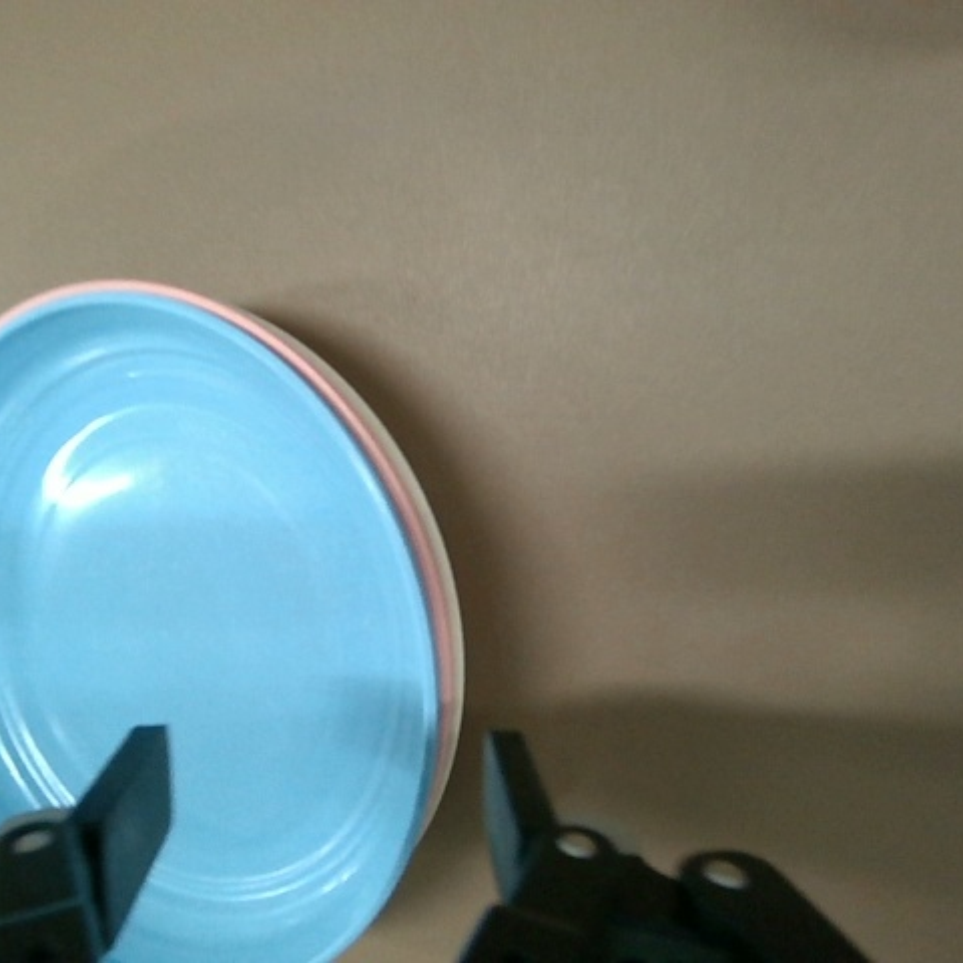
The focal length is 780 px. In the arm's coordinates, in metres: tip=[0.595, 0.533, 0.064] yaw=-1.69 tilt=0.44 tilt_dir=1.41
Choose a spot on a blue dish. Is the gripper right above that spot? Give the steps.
Blue dish: at (161, 604)
Where the gripper would land: (416, 694)
Offset right in the image ~ -0.094 m
Offset up in the image ~ 0.013 m
Image right, in the arm's axes = (cos(yaw), sin(yaw)) = (cos(-1.69), sin(-1.69)) = (-0.119, -0.993)
Image up, in the arm's axes = (-sin(yaw), cos(yaw)) = (0.993, -0.119)
Move = offset right * image right + offset up * image up = -0.094 * (-0.119, -0.993) + 0.013 * (0.993, -0.119) = (0.024, 0.092) m
Goal = tip + move = (0.595, 0.533) + (0.024, 0.092) = (0.619, 0.625) m
Distance to move = sqrt(0.024**2 + 0.092**2) = 0.095 m
Lined up (within 0.02 m)? 0.095 >= 0.02, so no
